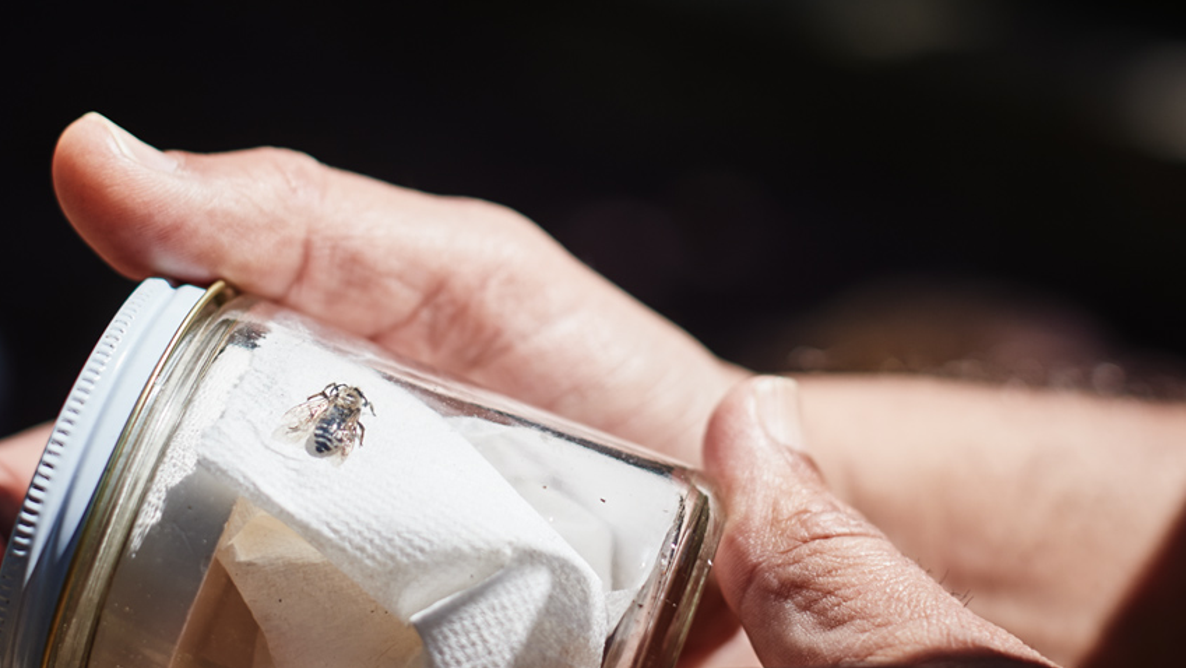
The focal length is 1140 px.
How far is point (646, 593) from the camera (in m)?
0.183
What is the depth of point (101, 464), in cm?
17.0
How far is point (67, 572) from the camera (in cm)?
16.9
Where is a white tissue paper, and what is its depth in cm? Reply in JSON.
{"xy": [390, 551], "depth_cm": 16.5}
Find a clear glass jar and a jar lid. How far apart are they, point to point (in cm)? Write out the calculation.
Clear glass jar: pixel (320, 537), depth: about 16.6 cm
Jar lid: pixel (71, 488), depth: about 16.9 cm
Offset in the image plane: about 3.8 cm
Depth offset = 16.9 - 16.6 = 0.3 cm
Distance = sqrt(offset in the image plane^2 + depth offset^2) = sqrt(3.8^2 + 0.3^2) = 3.8 cm
